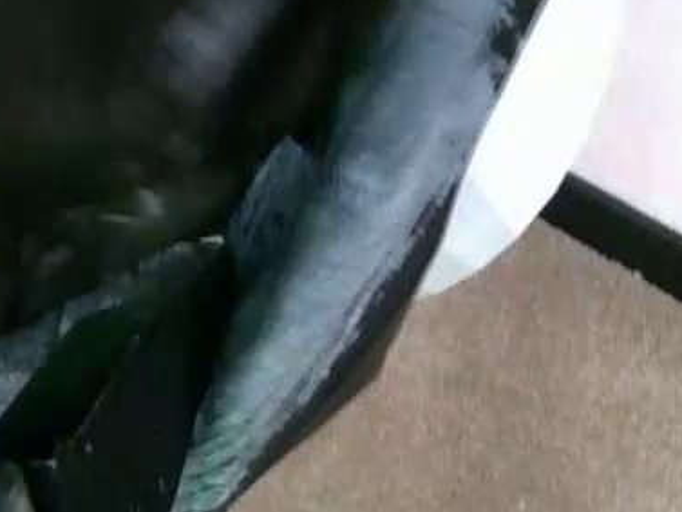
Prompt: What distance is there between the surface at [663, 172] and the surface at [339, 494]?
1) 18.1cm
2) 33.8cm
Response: 2)

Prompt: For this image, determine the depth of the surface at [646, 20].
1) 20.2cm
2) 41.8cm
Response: 2)

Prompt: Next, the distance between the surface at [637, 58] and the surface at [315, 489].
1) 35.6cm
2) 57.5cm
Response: 1)

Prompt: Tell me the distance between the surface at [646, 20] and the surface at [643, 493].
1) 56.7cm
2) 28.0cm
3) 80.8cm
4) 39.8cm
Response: 2)

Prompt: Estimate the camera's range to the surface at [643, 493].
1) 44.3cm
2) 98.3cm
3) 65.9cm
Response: 1)

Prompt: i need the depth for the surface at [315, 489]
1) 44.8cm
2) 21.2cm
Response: 1)

